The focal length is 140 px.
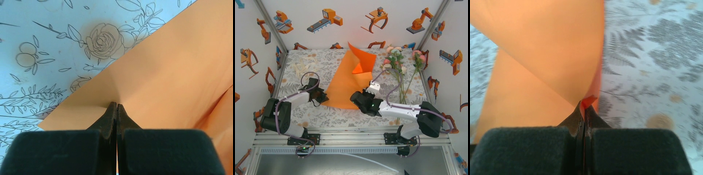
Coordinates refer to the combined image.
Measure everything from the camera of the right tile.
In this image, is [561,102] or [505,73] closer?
[561,102]

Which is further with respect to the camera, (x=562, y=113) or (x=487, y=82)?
(x=487, y=82)

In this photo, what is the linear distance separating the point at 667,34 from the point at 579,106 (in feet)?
0.789

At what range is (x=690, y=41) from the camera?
25.3 centimetres

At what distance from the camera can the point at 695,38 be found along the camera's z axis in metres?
0.252

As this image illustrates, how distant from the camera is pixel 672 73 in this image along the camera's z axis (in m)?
0.246

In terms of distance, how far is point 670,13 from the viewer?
277mm

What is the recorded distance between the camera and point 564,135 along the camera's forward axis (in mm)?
39

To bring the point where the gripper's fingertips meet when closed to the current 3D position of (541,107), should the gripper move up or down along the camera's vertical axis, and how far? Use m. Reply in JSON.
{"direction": "down", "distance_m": 0.023}

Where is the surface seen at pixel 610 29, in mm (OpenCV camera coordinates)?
(50, -122, 302)

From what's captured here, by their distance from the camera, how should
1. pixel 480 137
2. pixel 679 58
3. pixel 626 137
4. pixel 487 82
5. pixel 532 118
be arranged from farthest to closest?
pixel 487 82 > pixel 480 137 > pixel 532 118 > pixel 679 58 > pixel 626 137

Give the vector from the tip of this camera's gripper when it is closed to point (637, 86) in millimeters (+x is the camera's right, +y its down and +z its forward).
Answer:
(92, -20, 106)

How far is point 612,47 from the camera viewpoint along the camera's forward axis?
0.950ft

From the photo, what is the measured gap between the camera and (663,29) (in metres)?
0.271

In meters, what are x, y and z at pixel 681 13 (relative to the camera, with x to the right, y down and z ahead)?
(0.181, -0.140, 0.271)

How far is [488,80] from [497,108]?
0.275ft

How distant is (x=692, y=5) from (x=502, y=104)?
0.440 meters

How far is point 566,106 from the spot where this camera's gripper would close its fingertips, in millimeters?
138

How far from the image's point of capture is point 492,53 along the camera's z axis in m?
0.376

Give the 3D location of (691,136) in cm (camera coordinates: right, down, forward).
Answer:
(15.9, 7.5, 21.5)

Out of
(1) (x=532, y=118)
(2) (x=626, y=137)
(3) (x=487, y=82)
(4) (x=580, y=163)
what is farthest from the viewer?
(3) (x=487, y=82)

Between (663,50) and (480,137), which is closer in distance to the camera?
(663,50)

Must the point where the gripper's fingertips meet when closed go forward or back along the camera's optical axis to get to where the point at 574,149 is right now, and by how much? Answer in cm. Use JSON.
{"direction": "back", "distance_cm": 9.9}

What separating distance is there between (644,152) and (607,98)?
0.235 metres

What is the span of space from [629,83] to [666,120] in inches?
3.40

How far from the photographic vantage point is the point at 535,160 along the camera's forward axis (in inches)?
1.19

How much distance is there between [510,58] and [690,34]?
38.8 cm
